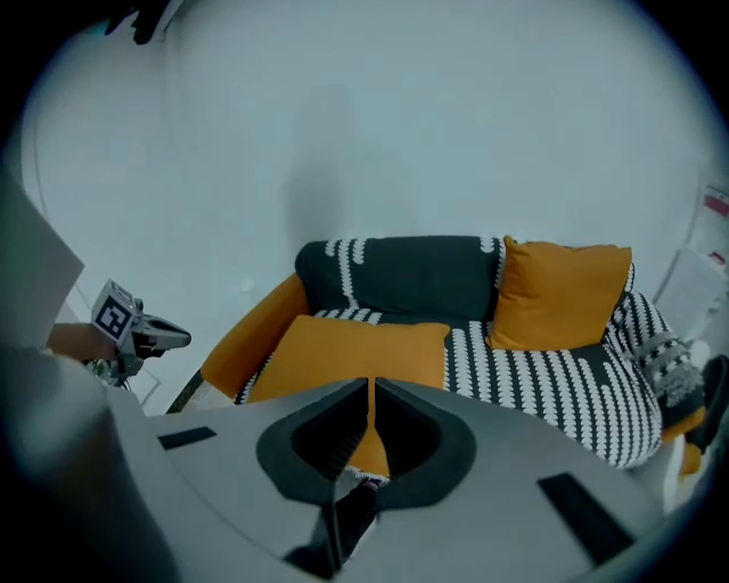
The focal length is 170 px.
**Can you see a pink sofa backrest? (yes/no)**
No

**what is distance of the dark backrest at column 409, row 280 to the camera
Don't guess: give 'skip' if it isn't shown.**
Approx. 24.1 in

